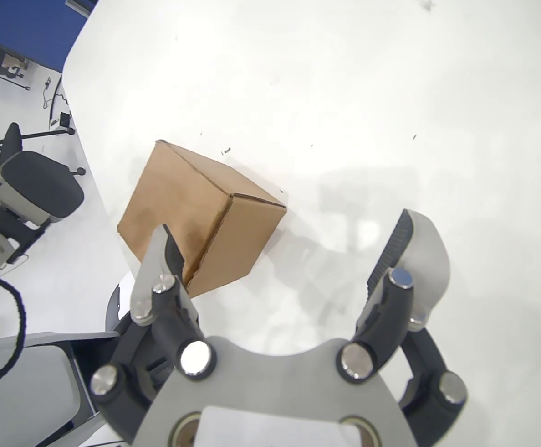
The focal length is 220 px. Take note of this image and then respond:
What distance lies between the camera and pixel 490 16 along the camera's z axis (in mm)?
124

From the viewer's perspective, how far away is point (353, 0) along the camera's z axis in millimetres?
165

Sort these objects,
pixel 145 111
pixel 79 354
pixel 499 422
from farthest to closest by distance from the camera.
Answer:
pixel 79 354 → pixel 145 111 → pixel 499 422

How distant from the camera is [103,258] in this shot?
1606 millimetres

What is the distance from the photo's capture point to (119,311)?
872mm

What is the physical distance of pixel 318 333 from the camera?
0.591ft

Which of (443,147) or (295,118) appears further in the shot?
(295,118)

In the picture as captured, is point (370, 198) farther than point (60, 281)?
No

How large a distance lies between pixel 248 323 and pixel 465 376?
0.163 m

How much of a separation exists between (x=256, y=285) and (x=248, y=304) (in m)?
0.020

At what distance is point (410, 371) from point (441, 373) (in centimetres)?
11.1

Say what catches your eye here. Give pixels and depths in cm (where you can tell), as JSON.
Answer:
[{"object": "carton", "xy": [192, 203], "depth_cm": 12.7}, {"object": "black office chair", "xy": [38, 186]}]

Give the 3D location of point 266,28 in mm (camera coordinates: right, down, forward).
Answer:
(-2, -196, 201)

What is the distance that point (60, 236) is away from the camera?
190.9cm

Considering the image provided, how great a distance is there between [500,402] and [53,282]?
2867mm

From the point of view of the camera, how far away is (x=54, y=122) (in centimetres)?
216.3

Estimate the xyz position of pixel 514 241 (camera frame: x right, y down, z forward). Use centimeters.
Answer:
(15.4, 1.2, 12.6)

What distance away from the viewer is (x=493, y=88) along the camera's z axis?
4.99 inches
